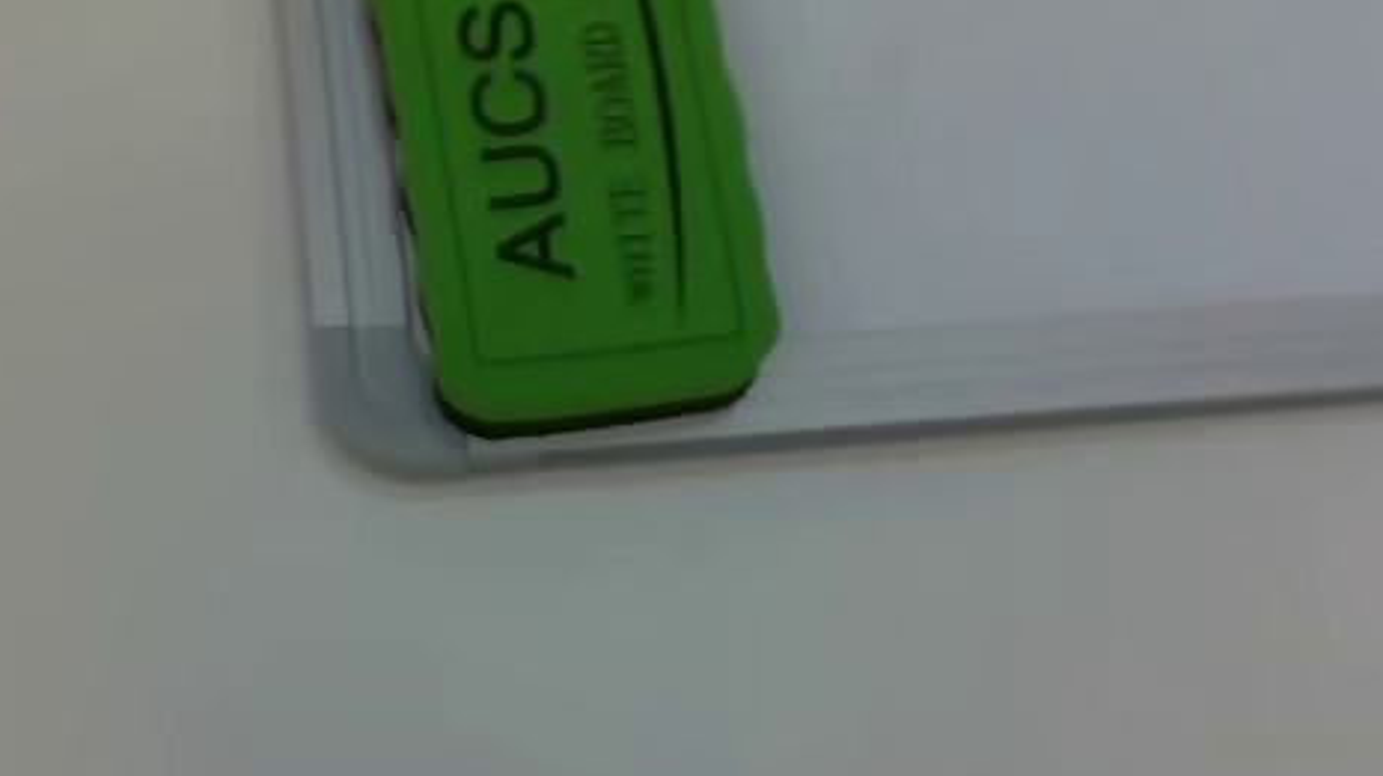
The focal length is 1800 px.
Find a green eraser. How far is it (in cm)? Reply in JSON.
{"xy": [572, 138], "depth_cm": 30.5}
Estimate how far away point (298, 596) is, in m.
0.315
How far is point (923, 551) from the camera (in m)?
0.318
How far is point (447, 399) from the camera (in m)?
0.306
